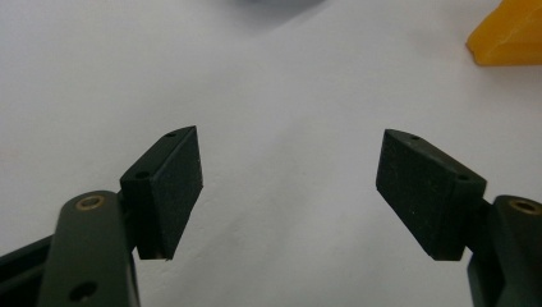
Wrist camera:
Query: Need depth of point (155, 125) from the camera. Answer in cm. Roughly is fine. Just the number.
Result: 18
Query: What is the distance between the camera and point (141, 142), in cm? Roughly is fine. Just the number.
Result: 18
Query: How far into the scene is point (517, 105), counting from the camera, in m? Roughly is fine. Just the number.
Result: 0.22
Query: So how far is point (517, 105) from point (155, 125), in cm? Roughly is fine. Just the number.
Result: 27
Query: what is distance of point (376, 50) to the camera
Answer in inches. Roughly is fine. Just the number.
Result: 9
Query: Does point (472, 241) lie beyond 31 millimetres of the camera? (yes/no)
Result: Yes
